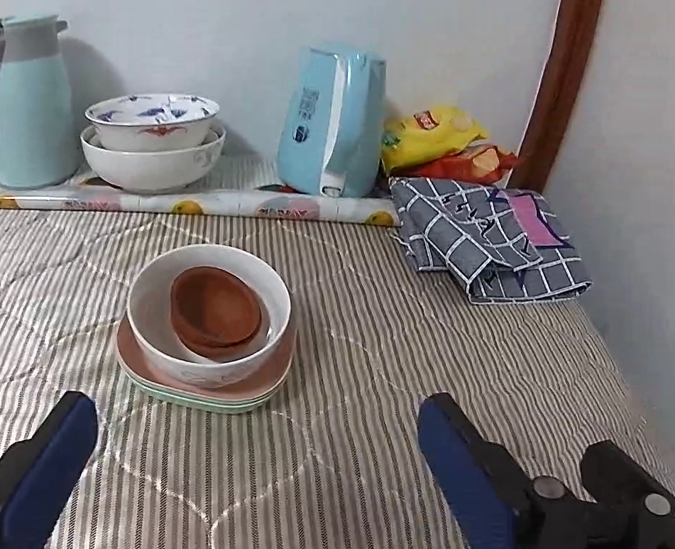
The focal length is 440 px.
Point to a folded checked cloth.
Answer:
(485, 238)

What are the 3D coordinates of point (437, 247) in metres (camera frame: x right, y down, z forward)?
(0.118, -0.031, 0.501)

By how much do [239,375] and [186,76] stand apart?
49.2 cm

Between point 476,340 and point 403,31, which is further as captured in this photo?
point 403,31

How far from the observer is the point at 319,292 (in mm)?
458

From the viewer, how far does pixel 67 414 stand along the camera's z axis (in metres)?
0.09

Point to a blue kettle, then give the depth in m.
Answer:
(332, 121), 0.523 m

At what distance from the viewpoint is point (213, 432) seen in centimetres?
30.6

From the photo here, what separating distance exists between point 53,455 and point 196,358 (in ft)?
0.76

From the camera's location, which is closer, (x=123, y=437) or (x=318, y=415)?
(x=123, y=437)

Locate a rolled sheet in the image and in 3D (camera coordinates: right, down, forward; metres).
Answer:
[179,203], at (-0.188, -0.086, 0.496)

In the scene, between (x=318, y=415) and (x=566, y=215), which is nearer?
(x=318, y=415)

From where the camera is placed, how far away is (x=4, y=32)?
35.9cm

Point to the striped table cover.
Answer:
(265, 530)

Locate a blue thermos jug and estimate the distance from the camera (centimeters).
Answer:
(23, 104), 41.4 centimeters

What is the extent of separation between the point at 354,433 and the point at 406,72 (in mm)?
571

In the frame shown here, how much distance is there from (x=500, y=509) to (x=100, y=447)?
0.956 ft

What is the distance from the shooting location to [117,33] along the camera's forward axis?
0.51 m

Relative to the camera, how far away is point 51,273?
385 millimetres

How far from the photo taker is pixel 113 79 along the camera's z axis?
21.57 inches

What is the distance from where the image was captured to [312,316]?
0.43 meters

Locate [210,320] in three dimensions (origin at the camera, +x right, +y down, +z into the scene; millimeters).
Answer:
(-95, 35, 319)

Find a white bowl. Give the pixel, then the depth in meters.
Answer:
(209, 310), 0.326 meters
